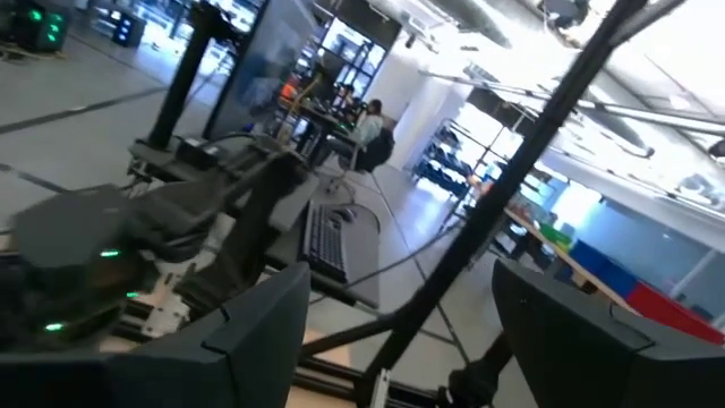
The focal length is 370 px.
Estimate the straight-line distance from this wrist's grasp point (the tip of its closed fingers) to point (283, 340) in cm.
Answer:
4.0

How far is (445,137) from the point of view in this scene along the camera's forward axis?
17.511 ft

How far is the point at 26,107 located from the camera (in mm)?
2665

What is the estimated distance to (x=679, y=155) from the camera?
4424mm

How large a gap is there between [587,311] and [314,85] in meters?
3.529

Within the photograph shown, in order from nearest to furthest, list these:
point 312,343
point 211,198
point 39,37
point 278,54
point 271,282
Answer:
point 271,282 < point 211,198 < point 312,343 < point 278,54 < point 39,37

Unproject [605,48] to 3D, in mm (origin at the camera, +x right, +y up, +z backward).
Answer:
(367, 244, -556)

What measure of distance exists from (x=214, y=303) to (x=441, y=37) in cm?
511.0

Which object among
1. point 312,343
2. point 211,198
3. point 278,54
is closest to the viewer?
point 211,198

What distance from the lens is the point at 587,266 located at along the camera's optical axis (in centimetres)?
334.2

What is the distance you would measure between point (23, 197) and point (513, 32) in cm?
426.2

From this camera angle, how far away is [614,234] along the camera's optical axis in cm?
459.5

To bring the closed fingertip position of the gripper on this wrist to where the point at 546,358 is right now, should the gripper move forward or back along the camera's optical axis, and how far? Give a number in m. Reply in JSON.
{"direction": "back", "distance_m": 0.030}

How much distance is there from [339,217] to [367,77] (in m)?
4.057

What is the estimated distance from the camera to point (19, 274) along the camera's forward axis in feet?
0.902

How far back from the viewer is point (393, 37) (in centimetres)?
491.5

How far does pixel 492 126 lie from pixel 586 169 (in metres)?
1.395

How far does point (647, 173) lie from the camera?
4.589 metres

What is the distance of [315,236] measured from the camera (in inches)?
43.87

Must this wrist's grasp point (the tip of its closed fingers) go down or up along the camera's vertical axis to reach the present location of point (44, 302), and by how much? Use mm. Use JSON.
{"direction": "down", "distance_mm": 54}

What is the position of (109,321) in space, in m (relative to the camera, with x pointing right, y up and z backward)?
(-0.339, -0.150, -0.481)

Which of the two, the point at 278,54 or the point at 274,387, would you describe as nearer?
the point at 274,387

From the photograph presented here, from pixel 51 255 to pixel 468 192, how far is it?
5380mm

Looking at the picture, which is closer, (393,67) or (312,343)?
(312,343)

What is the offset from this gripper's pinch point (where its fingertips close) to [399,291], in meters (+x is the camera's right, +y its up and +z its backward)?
(0.290, -0.725, -3.148)

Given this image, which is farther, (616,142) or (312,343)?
(616,142)

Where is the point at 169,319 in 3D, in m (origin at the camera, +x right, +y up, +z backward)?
(-0.360, -0.204, -0.670)
